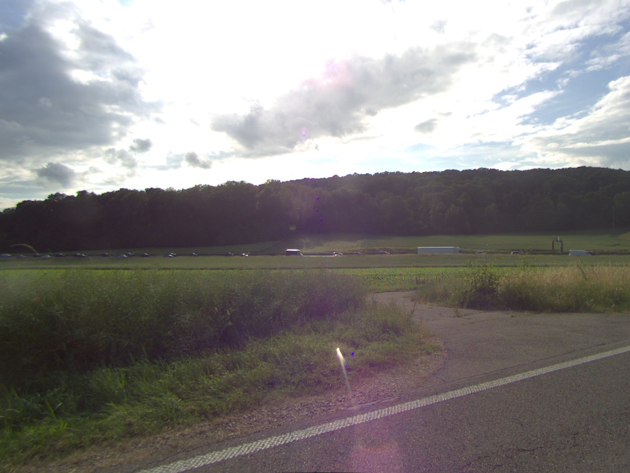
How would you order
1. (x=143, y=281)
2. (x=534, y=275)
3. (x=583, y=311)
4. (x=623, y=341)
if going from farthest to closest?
(x=534, y=275) > (x=583, y=311) > (x=623, y=341) > (x=143, y=281)

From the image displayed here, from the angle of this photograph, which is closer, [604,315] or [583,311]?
[604,315]

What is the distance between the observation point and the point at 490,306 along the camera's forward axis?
11.1m

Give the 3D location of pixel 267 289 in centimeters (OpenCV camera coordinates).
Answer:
(-80, 86, 666)

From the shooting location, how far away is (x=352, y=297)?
10034 millimetres

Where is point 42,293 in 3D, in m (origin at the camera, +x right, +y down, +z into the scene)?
(-3.08, 0.62, 4.46)

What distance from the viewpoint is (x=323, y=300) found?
818 cm

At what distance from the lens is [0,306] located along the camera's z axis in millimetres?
4092

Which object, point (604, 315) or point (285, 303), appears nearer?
point (285, 303)

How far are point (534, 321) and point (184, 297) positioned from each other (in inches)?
267

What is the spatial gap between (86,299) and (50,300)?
0.46 meters

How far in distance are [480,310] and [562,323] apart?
3.09 m

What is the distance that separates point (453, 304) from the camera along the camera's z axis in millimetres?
12457

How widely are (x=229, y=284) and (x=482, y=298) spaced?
343 inches

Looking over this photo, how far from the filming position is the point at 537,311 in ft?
31.5

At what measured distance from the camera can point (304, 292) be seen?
24.5 ft

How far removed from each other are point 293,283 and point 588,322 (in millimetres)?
5784

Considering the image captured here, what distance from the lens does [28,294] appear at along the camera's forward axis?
4453 mm

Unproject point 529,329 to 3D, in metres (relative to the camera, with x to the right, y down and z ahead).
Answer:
(3.87, 1.61, 6.88)

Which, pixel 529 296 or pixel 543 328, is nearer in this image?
pixel 543 328

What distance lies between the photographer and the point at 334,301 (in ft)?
27.1

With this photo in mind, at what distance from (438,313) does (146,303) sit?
7415 mm

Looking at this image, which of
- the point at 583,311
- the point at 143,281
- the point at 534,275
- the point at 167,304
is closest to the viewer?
the point at 143,281
